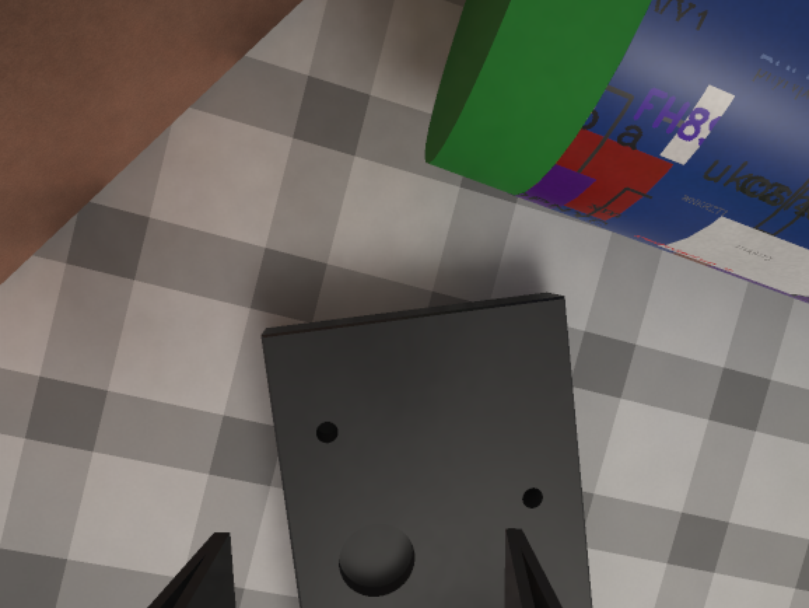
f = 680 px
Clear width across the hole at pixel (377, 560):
0.015 meters
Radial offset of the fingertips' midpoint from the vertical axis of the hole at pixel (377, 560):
0.013 meters
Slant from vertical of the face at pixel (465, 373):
90 degrees
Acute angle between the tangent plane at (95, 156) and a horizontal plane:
90 degrees
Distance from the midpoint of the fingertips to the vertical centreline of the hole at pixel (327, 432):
0.014 meters
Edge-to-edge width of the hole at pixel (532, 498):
0.004 meters
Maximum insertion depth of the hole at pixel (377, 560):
0.004 meters
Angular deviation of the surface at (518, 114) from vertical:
36 degrees
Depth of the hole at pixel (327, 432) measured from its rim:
0.007 meters
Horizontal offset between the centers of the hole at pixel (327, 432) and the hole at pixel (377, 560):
0.028 meters
